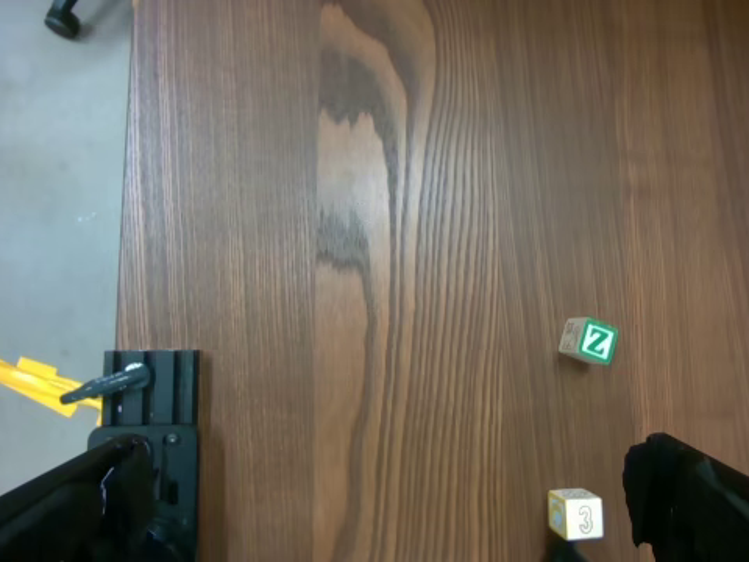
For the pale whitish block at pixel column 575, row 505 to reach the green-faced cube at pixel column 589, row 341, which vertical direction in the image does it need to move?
up
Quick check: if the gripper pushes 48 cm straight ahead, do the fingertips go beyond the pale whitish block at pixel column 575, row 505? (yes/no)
yes
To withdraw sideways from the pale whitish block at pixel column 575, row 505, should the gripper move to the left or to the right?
left
